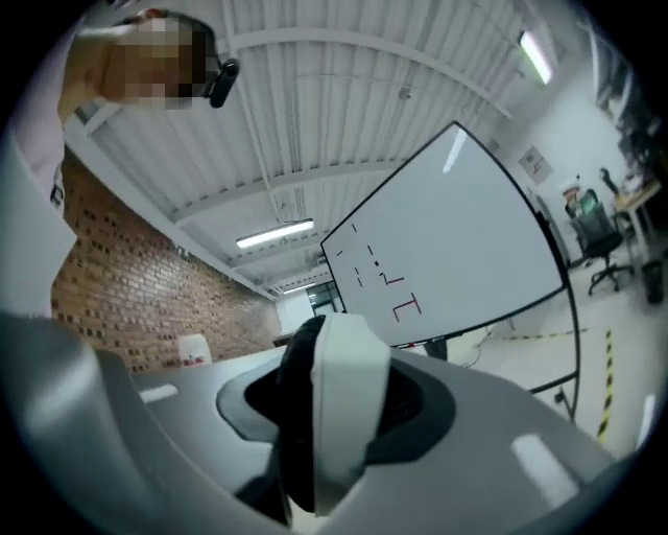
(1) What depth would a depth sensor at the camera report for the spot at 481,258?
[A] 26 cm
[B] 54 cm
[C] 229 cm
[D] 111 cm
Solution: [B]
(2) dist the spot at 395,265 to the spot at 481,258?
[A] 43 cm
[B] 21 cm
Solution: [A]
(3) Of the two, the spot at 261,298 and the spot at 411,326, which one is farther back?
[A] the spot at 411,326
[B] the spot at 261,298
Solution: [B]
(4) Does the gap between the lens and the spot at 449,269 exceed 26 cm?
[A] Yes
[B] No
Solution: [A]
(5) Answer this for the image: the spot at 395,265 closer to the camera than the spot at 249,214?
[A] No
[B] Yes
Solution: [B]
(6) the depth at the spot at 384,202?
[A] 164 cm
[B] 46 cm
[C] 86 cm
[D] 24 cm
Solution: [C]
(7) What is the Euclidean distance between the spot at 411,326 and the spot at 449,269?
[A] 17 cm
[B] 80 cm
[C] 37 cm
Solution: [C]
